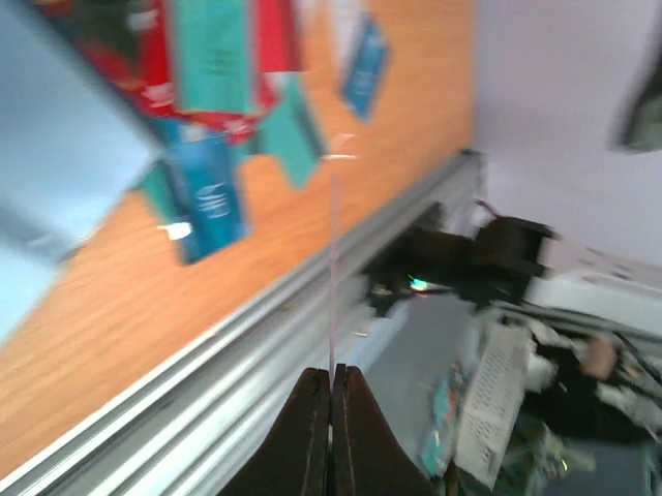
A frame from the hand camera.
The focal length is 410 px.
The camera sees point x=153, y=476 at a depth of 24 centimetres.
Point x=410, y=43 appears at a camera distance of 43 centimetres.
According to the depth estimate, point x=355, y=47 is 35 centimetres from the camera.
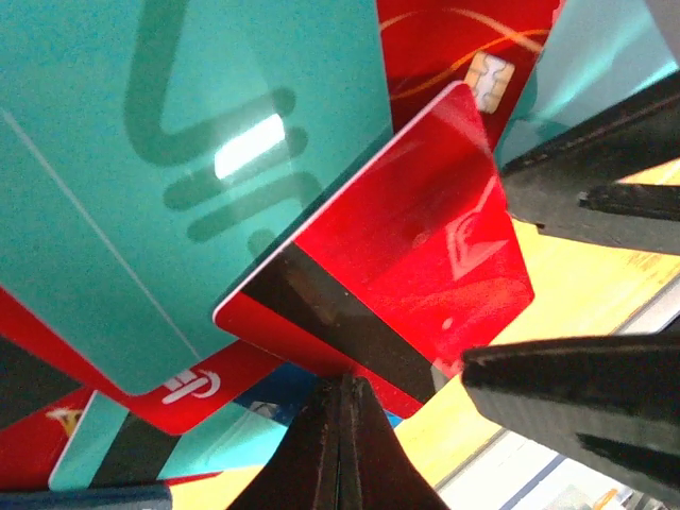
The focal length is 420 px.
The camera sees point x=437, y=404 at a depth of 13 centimetres.
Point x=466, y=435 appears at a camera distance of 16 centimetres.
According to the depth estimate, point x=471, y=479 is 20 centimetres from the camera.
